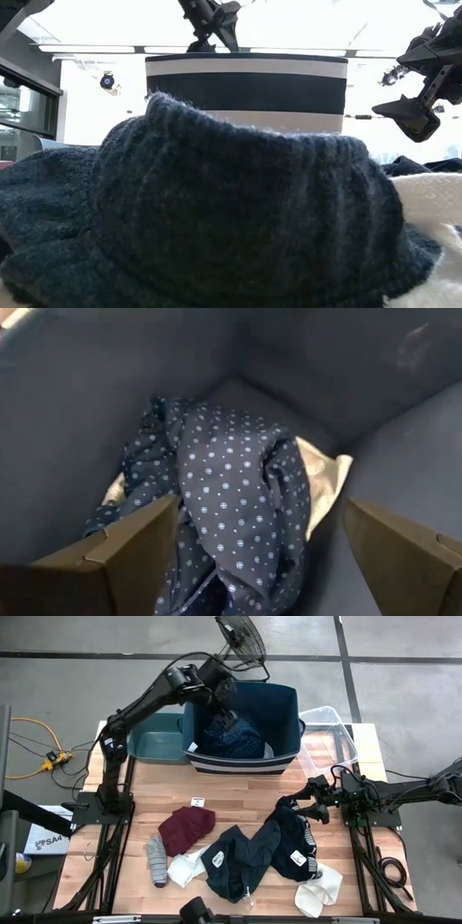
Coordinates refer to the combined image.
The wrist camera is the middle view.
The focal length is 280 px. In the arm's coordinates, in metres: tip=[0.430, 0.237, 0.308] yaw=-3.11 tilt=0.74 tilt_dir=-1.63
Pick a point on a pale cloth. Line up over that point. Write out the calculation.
Pale cloth: pixel (327, 476)
Spot straight below the gripper: (241, 542)
Error right in the image ≈ 0.124 m
Error up in the image ≈ 0.101 m
Image right, in the arm's axes = (cos(yaw), sin(yaw)) = (cos(-3.11), sin(-3.11)) = (-1.000, -0.032)
Image up, in the arm's axes = (-sin(yaw), cos(yaw)) = (0.032, -1.000)
Move = error right * image right + error up * image up = 0.124 * (-1.000, -0.032) + 0.101 * (0.032, -1.000) = (-0.121, -0.105) m
Goal = tip + move = (0.430, 0.237) + (-0.121, -0.105) = (0.309, 0.132) m
Length of the move = sqrt((-0.121)^2 + (-0.105)^2) = 0.160 m
Lined up to begin with (within 0.02 m)? 0.160 >= 0.02, so no
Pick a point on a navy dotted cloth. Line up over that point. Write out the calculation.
Navy dotted cloth: pixel (237, 490)
Spot straight below the gripper: (241, 542)
Error right in the image ≈ -0.004 m
Error up in the image ≈ 0.038 m
Image right, in the arm's axes = (cos(yaw), sin(yaw)) = (cos(-3.11), sin(-3.11)) = (-1.000, -0.032)
Image up, in the arm's axes = (-sin(yaw), cos(yaw)) = (0.032, -1.000)
Move = error right * image right + error up * image up = -0.004 * (-1.000, -0.032) + 0.038 * (0.032, -1.000) = (0.005, -0.038) m
Goal = tip + move = (0.430, 0.237) + (0.005, -0.038) = (0.435, 0.199) m
Length of the move = sqrt(0.005^2 + (-0.038)^2) = 0.038 m
Lined up to begin with (within 0.02 m)? 0.038 >= 0.02, so no
